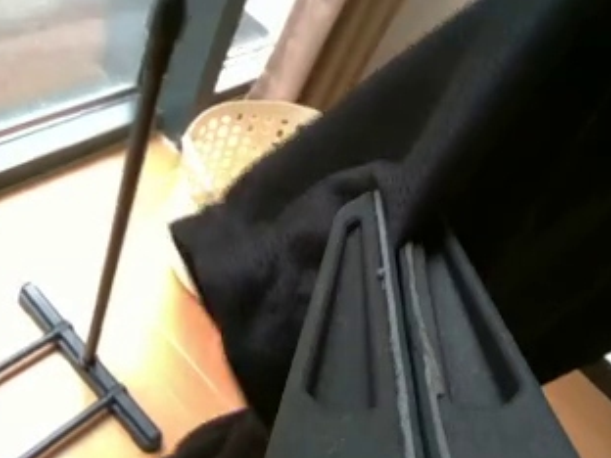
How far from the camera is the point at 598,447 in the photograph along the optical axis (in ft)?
4.84

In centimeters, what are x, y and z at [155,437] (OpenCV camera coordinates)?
(-26.5, 37.0, 112.7)

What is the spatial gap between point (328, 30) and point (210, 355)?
2.364 feet

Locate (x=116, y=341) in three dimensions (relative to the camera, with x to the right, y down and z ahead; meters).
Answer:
(-0.363, 0.217, 1.234)

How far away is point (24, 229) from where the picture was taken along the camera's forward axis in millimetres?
1319

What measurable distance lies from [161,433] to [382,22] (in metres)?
0.99

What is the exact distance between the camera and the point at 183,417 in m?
1.19

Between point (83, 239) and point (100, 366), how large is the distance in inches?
12.03

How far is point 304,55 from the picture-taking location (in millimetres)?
1400

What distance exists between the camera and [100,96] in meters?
1.52

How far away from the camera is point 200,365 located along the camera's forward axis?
1.27m

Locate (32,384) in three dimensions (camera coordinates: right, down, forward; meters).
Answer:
(-0.479, 0.274, 1.131)

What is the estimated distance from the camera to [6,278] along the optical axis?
123.9 centimetres

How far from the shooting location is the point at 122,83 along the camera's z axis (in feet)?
5.11

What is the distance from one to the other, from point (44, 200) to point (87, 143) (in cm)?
17.1

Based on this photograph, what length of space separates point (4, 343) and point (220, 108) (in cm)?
59.1

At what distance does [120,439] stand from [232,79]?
934 millimetres

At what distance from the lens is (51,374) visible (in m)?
1.15
